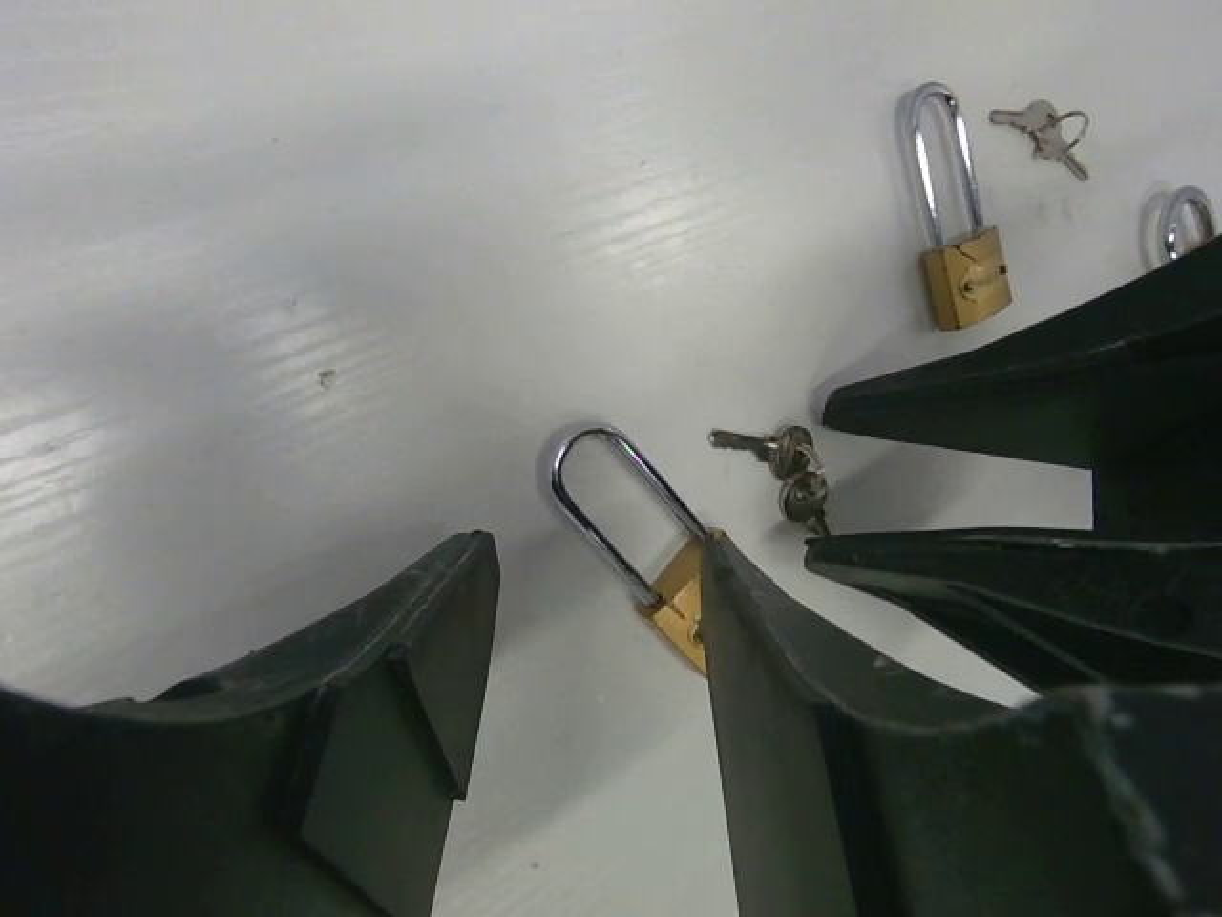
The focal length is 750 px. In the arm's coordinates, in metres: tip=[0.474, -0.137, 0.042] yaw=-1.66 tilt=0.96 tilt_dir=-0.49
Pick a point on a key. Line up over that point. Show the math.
Key: pixel (778, 449)
Spot straight below the gripper: (538, 530)
Gap right in the picture ≈ 0.071 m
Gap up in the picture ≈ 0.019 m
Picture right, in the arm's axes = (cos(yaw), sin(yaw)) = (cos(-1.66), sin(-1.66)) = (-0.089, -0.996)
Picture up, in the arm's axes = (-sin(yaw), cos(yaw)) = (0.996, -0.089)
Move = gap right × picture right + gap up × picture up = 0.071 × (-0.089, -0.996) + 0.019 × (0.996, -0.089) = (0.013, -0.072) m
Goal = tip + move = (0.474, -0.137) + (0.013, -0.072) = (0.487, -0.209) m
Distance to move = √(0.013² + (-0.072)²) = 0.073 m
Lined up to begin with (within 0.02 m)? 0.073 ≥ 0.02, so no
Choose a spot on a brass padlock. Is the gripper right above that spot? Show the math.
Brass padlock: pixel (1190, 199)
Spot straight below the gripper: (538, 530)
Gap right in the picture ≈ 0.285 m
Gap up in the picture ≈ 0.122 m
Picture right, in the arm's axes = (cos(yaw), sin(yaw)) = (cos(-1.66), sin(-1.66)) = (-0.089, -0.996)
Picture up, in the arm's axes = (-sin(yaw), cos(yaw)) = (0.996, -0.089)
Move = gap right × picture right + gap up × picture up = 0.285 × (-0.089, -0.996) + 0.122 × (0.996, -0.089) = (0.096, -0.295) m
Goal = tip + move = (0.474, -0.137) + (0.096, -0.295) = (0.570, -0.432) m
Distance to move = √(0.096² + (-0.295)²) = 0.310 m
Lined up (within 0.02 m)? 0.310 ≥ 0.02, so no
